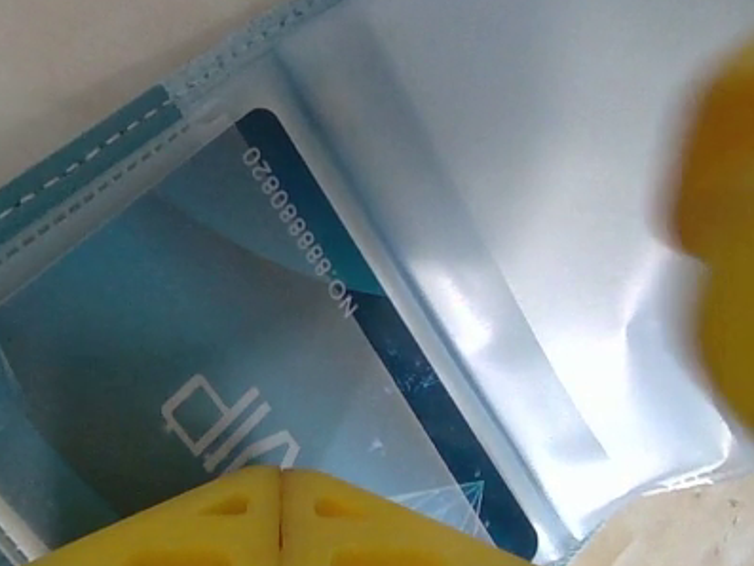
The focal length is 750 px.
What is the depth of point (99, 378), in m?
0.09
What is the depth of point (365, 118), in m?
0.11
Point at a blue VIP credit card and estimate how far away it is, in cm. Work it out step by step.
Position in the image: (217, 333)
Endpoints: (51, 546), (403, 327)
Apparent span = sqrt((403 - 51)^2 + (546 - 327)^2) = 415 px
Actual span: about 5.4 cm
Depth = focal length * actual span / apparent span = 750 * 5.4 / 415 = 9.8 cm
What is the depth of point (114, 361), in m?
0.09
